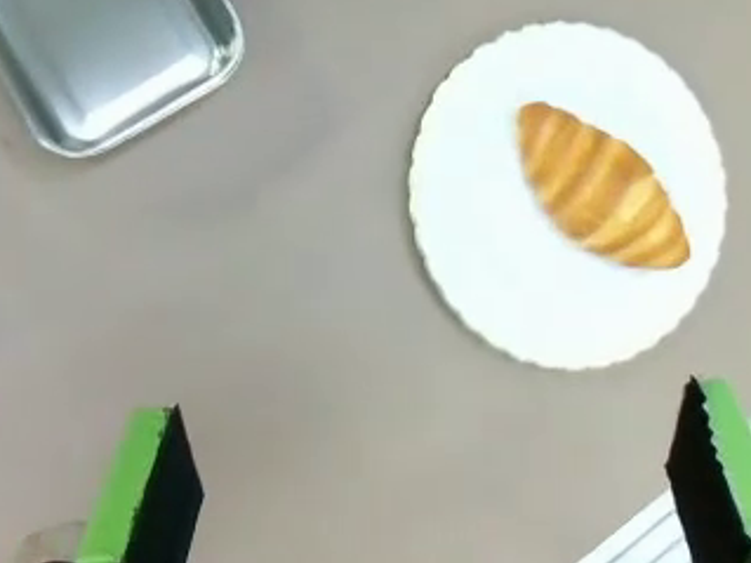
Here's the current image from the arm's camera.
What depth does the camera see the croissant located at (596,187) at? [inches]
Approx. 20.0 in.

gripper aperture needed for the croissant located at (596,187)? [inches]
Approx. 2.6 in.

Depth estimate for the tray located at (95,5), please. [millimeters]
Approx. 492 mm.

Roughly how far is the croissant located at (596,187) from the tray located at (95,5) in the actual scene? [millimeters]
Approx. 324 mm.

